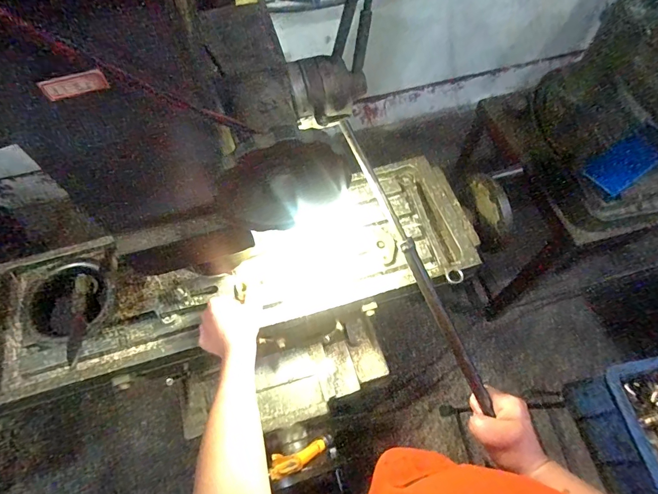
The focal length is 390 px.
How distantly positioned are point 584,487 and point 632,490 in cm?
27.5

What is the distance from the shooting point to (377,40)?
161.7 centimetres

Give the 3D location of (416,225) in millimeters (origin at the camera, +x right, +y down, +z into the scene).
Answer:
(152, -38, 670)

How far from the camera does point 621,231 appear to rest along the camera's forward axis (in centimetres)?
90.5

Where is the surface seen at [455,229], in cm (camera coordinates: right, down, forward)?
(21.7, -3.1, 66.2)

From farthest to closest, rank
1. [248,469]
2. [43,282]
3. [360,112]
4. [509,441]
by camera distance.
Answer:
[360,112] → [43,282] → [509,441] → [248,469]

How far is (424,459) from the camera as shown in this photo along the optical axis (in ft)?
1.744

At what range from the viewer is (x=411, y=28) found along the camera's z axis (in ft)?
5.078

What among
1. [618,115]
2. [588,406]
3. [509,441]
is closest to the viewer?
[509,441]

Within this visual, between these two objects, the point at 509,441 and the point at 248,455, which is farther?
the point at 509,441

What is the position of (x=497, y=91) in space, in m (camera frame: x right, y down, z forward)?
(0.838, -0.772, 1.916)

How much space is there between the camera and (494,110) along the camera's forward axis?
103.6cm

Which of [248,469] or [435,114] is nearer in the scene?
[248,469]

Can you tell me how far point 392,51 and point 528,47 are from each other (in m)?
0.637

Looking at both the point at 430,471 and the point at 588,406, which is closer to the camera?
the point at 430,471

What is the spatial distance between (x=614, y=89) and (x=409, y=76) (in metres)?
0.984

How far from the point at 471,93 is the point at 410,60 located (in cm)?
41.8

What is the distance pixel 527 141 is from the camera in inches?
39.49

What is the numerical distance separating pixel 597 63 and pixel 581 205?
340 mm

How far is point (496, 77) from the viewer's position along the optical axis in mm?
1853

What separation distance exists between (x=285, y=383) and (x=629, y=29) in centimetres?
102.9

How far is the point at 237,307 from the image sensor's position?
1.826 ft

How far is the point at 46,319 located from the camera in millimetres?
565
